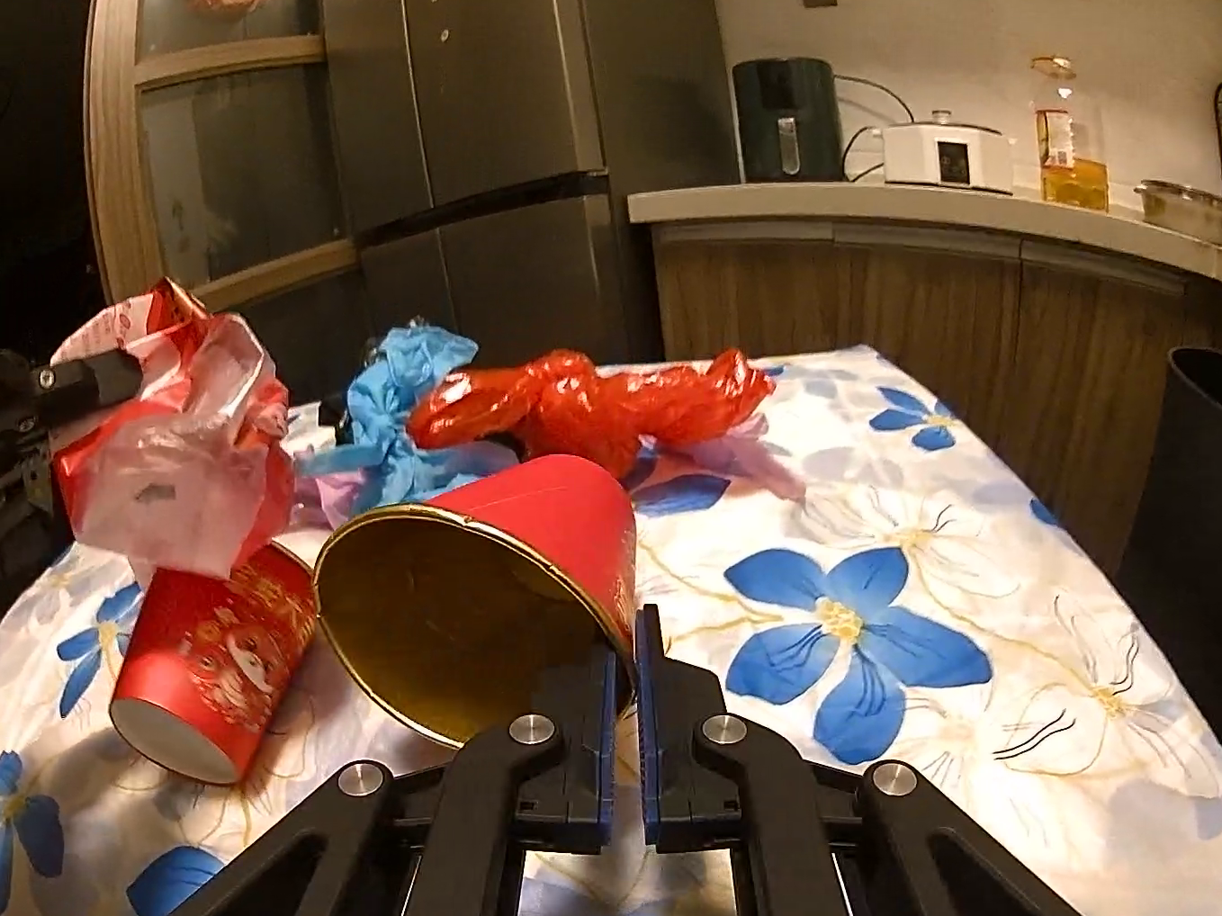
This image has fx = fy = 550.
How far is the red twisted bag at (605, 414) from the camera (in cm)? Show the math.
True size ~ 14.7 cm
Edges: (410, 414), (751, 414)
Size in pixels = 751 - 410 = 341 px
Depth = focal length * true size / size in pixels = 550 * 14.7 / 341 = 23.7 cm
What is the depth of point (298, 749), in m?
0.14
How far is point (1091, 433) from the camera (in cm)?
61.0
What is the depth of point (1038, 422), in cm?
66.0
